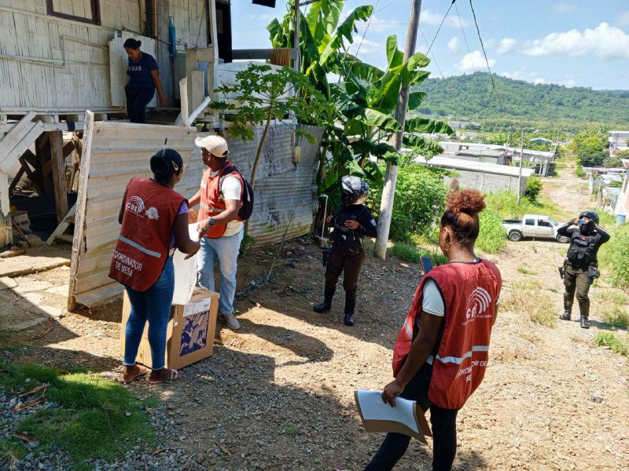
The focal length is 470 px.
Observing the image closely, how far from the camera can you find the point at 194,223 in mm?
4305

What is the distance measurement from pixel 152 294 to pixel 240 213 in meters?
1.32

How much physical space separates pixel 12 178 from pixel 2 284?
21.4ft

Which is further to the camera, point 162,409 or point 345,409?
point 345,409

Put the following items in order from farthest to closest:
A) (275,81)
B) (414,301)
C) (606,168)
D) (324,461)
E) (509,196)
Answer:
(606,168), (509,196), (275,81), (324,461), (414,301)

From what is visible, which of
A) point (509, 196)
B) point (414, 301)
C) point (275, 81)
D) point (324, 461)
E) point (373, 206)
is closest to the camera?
point (414, 301)

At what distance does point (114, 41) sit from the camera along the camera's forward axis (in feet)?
23.8

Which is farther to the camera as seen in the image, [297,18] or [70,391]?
[297,18]

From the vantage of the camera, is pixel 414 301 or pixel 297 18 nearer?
pixel 414 301

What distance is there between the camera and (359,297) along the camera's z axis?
7547 millimetres

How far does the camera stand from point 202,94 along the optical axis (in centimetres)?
753

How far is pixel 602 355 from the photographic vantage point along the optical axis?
6691mm

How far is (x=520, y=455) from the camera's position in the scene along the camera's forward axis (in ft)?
11.9

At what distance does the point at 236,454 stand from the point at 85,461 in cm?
89

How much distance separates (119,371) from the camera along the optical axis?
12.5 ft

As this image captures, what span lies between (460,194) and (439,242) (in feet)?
0.94

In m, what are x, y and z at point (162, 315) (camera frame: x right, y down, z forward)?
(-1.12, 0.59, 3.45)

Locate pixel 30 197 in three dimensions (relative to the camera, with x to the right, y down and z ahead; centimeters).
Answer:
(-520, -70, 858)

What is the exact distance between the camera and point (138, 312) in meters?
3.45

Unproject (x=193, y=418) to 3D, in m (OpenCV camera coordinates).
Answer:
(-0.86, 1.30, 3.33)

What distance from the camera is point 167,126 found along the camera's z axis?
5770mm

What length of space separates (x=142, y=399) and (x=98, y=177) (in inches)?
93.6

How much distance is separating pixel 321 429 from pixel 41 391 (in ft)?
6.60
